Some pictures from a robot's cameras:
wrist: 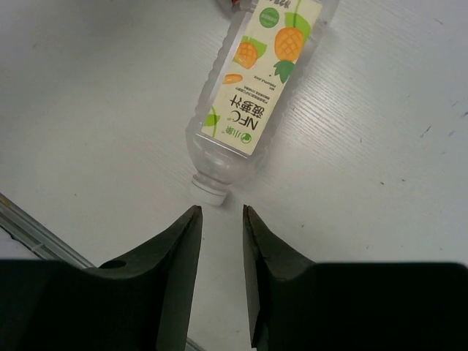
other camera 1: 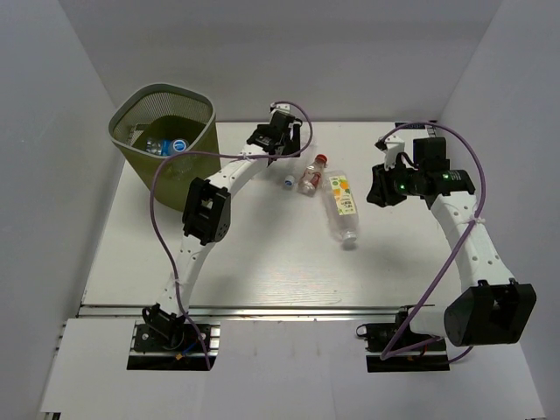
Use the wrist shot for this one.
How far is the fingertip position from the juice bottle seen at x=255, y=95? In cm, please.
About 13.5 centimetres
